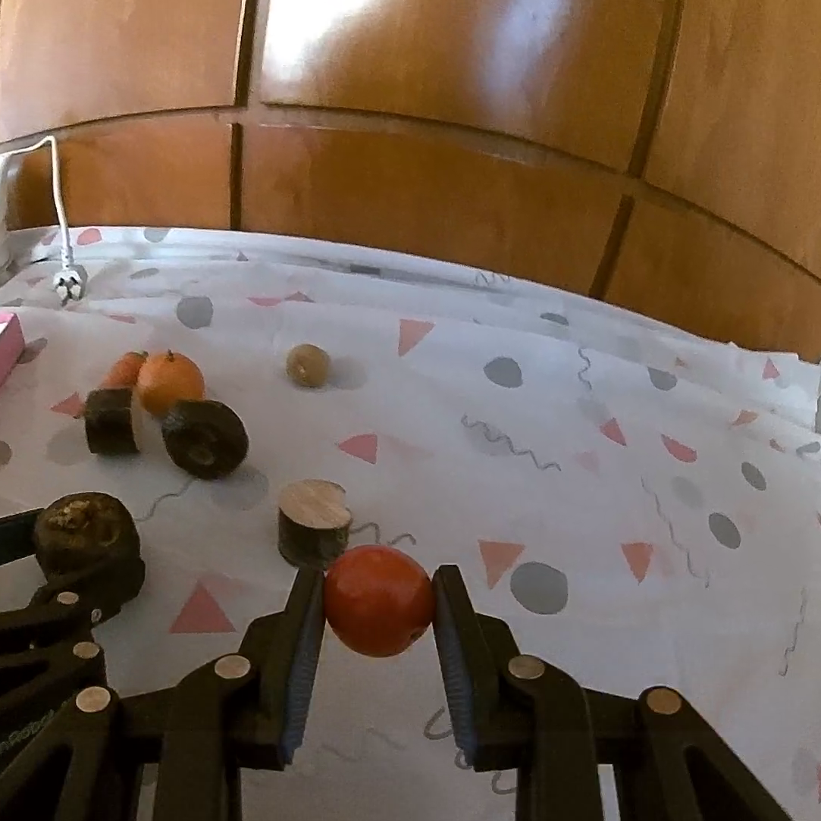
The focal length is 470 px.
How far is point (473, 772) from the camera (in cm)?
13.8
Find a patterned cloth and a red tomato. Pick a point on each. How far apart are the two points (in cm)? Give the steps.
Patterned cloth: at (625, 484), depth ≈ 26.7 cm
Red tomato: at (377, 593), depth ≈ 11.0 cm
Gap across the image ≈ 15.8 cm
Depth gap = 26.7 − 11.0 = 15.7 cm
Total distance = √(gap across the image² + depth gap²) = √(15.8² + 15.7²) = 22.3 cm
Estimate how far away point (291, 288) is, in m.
0.384
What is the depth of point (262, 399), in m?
0.279
